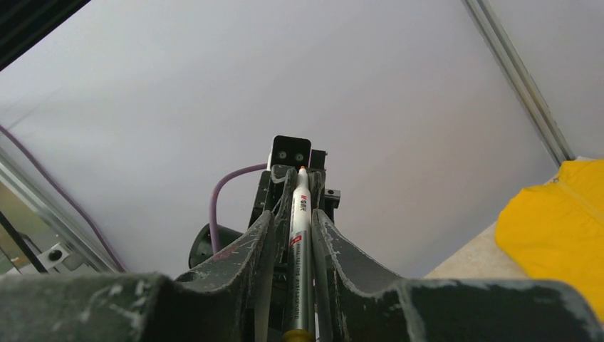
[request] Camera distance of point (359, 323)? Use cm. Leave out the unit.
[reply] 5.0
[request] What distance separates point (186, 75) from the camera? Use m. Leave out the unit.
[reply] 0.653
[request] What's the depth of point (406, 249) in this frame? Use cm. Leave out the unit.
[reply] 78.1
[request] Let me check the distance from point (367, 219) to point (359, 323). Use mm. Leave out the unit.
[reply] 727
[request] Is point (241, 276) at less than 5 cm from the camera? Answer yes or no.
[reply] no
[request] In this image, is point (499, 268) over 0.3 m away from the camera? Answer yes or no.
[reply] yes
